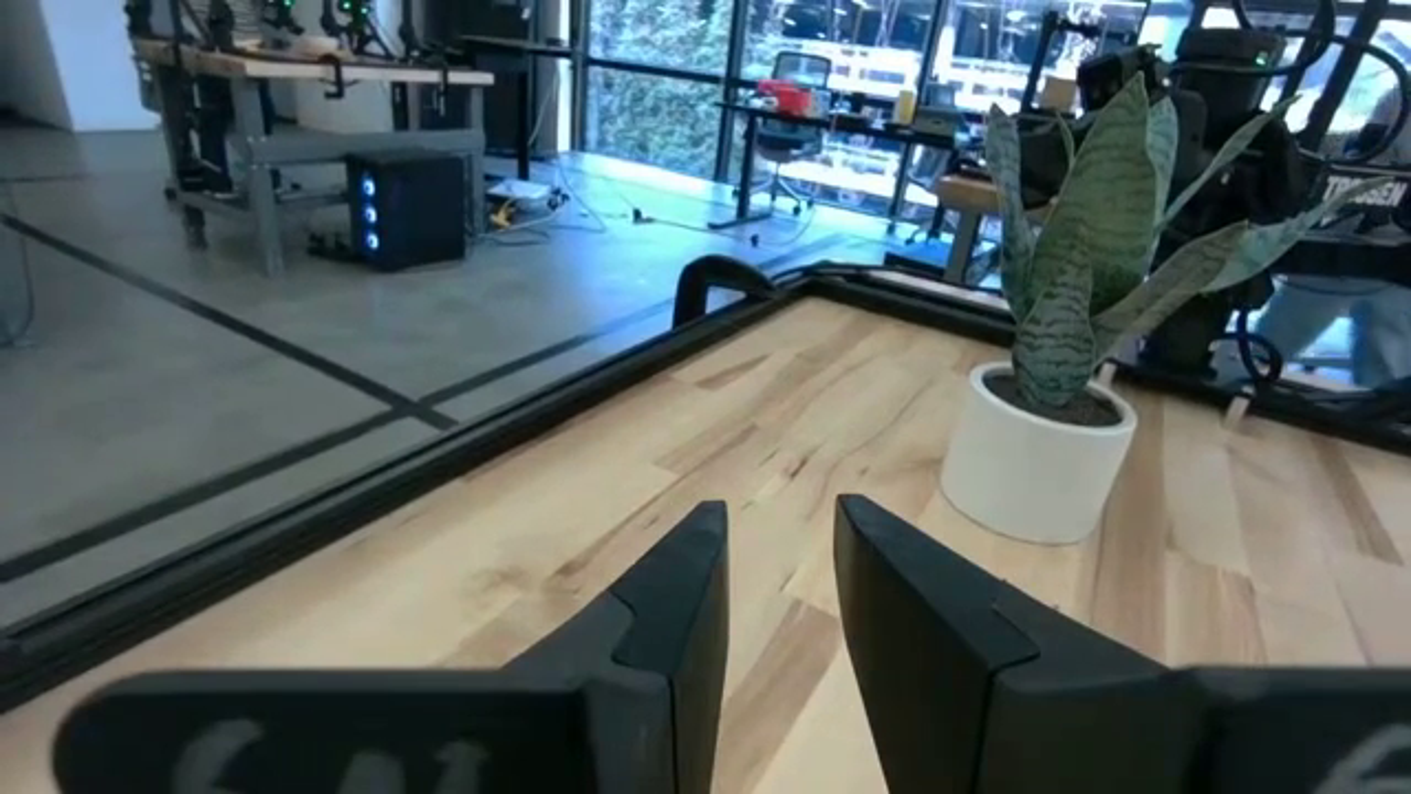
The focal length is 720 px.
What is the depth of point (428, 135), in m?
3.649
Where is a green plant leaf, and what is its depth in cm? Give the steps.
Position in the image: (1002, 131)
Opposite edges: (999, 108), (1023, 314)
Size in the image = √((1023 - 999)² + (314 - 108)²) = 207 px
Physical size ≈ 11.6 cm
Depth = focal length × physical size / size in the image = 720 × 11.6 / 207 = 40.3 cm
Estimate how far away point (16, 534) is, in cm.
155.4
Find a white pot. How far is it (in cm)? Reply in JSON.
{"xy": [1030, 466], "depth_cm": 39.0}
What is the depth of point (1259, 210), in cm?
57.6
